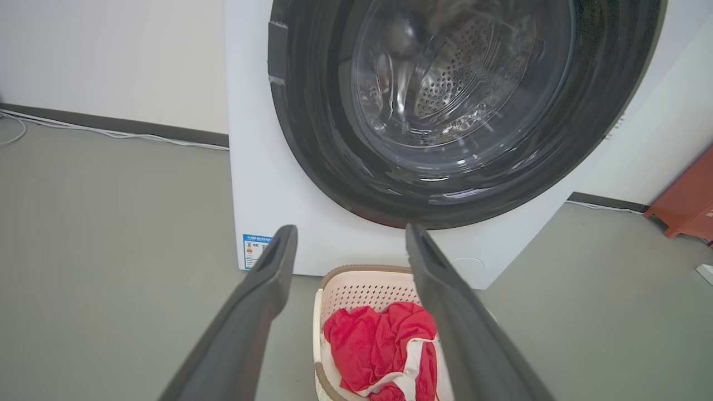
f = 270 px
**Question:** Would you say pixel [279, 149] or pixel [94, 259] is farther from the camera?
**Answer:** I think pixel [94, 259].

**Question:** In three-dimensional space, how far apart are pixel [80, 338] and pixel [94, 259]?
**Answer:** Looks like 173 millimetres.

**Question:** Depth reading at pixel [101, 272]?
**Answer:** Maybe 520 millimetres.

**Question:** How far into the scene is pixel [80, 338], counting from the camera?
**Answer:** 423 millimetres.

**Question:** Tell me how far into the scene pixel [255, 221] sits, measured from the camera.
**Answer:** It's about 474 millimetres away.

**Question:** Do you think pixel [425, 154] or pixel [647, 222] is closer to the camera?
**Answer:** Pretty sure it's pixel [425, 154].

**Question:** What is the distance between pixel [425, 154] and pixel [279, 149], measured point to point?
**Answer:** ~223 millimetres

